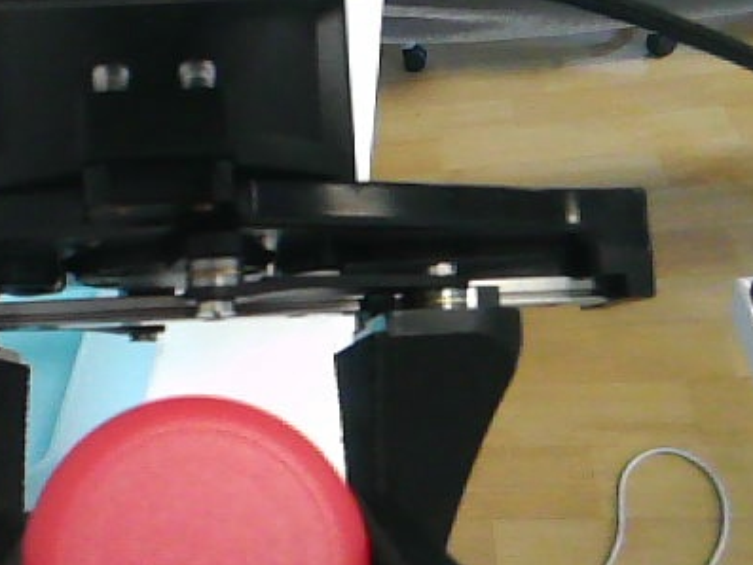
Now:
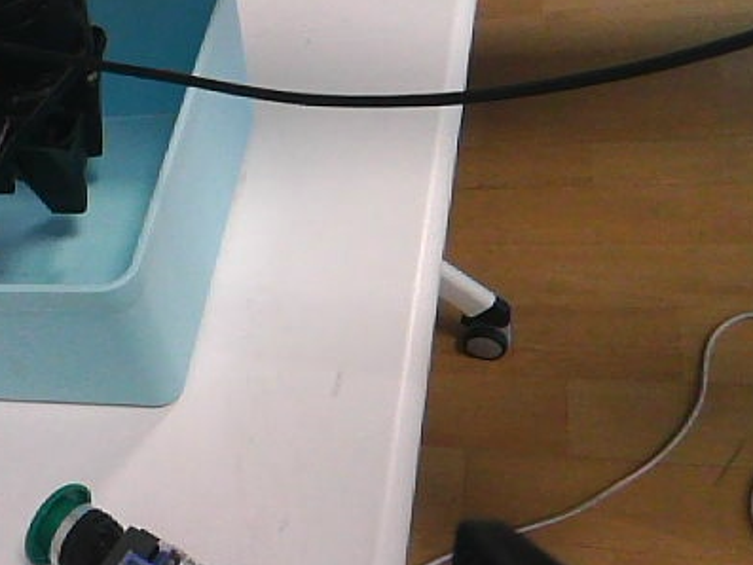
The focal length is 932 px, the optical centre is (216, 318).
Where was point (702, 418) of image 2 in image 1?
[623, 554]
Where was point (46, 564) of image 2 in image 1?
out of view
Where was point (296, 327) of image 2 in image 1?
hidden
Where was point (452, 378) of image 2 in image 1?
hidden
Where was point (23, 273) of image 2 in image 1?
out of view
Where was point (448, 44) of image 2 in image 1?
hidden
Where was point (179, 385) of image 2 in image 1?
out of view
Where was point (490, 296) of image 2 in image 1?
hidden
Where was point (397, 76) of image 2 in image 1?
hidden
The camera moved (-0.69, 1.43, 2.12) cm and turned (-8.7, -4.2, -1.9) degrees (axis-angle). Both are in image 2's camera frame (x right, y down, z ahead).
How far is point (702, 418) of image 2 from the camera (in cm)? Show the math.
Match in image 1: (623, 554)
Lens distortion: small
Corrected for the turn = (623, 554) rotated by (8.7, 4.2, 1.9) degrees = (689, 428)
Disparity in x = 689 - 702 = -13 px
Pixels from centre = 689 - 216 = 473 px
Depth = (focal length * move right - pixels from centre * move ahead) / disparity = (932 * (-0.69) - 473 * 2.12) / (-13) = (-643.08 - 1002.76) / (-13) = -1645.84 / (-13) = 126.6 cm
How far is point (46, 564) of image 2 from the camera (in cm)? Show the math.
Match in image 1: out of view, so can't triangulate
Depth by eye ~ 36.8 cm
